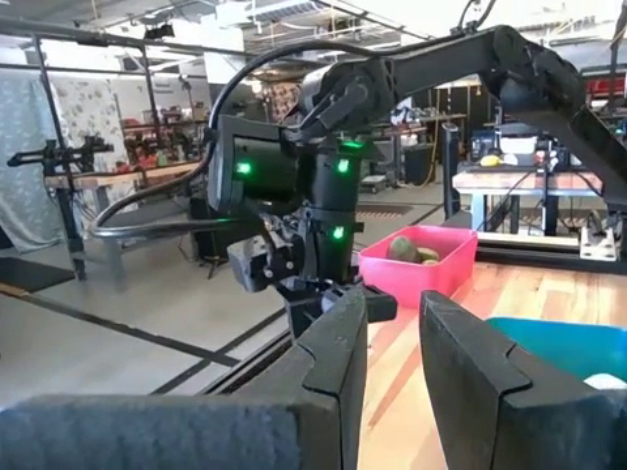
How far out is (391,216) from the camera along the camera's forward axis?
4.464m

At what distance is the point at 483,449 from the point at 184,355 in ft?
7.944

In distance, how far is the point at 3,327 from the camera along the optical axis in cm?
292.0

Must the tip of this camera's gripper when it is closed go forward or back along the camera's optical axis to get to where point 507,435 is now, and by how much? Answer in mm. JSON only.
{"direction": "back", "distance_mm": 53}

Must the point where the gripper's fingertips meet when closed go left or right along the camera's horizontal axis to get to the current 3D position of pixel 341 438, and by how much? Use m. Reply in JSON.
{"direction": "left", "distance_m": 0.018}

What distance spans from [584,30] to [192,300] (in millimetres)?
4141

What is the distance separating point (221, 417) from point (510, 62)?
47.2 cm

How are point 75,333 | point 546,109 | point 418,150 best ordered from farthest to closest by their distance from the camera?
point 418,150 > point 75,333 > point 546,109

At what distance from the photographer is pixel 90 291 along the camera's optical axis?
11.272 feet

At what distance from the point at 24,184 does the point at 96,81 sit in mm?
1170

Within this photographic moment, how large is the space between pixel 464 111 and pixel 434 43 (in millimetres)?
4732

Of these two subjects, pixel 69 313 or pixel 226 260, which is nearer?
pixel 69 313

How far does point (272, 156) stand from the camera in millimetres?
349

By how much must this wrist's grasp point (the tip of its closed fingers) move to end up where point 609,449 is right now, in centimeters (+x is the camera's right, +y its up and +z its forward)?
(0.5, 0.0, -7.2)

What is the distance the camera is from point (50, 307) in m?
3.212

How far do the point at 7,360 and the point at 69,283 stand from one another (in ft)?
4.143

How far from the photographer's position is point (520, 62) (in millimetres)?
417

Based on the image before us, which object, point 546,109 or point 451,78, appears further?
point 546,109

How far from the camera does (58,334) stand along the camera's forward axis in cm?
272.3

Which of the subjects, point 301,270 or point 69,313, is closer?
point 301,270

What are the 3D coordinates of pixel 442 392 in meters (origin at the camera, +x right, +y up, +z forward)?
(0.026, -0.031, 0.082)

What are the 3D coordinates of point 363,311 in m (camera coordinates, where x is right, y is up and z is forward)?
(0.011, -0.017, 0.091)

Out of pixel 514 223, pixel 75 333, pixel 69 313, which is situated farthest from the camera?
pixel 69 313

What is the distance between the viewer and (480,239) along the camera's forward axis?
788 mm

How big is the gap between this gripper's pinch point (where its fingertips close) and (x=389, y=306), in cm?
23.3

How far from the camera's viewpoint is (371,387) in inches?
16.07

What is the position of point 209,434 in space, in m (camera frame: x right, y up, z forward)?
(-0.009, -0.017, 0.036)
